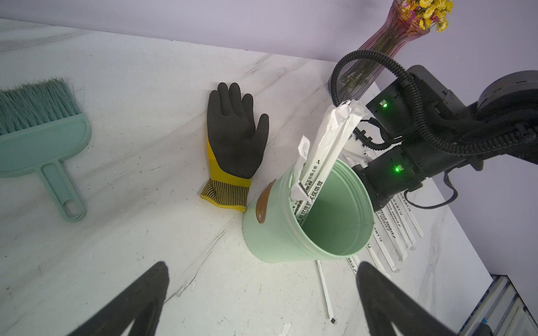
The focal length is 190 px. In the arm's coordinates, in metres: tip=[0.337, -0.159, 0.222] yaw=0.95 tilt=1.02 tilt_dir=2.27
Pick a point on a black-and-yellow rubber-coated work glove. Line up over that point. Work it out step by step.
Black-and-yellow rubber-coated work glove: at (236, 131)
Going straight down, the gripper lands at: (209, 276)
Gap right in the picture: about 0.015 m
Gap up in the picture: about 0.218 m
Picture right, in the arm's axes = (cos(yaw), sin(yaw)) = (cos(0.95), sin(0.95)) = (0.582, 0.813)
Picture up, in the arm's axes = (-sin(yaw), cos(yaw)) = (-0.813, 0.582)
Move = gap right * picture right + gap up * picture up = 0.015 * (0.582, 0.813) + 0.218 * (-0.813, 0.582) = (-0.169, 0.139) m
Goal = tip + move = (0.337, -0.159) + (-0.169, 0.139) = (0.168, -0.020) m
Distance to move = sqrt((-0.169)^2 + 0.139^2) = 0.219 m
Lined up already (within 0.02 m)? 0.219 >= 0.02, so no
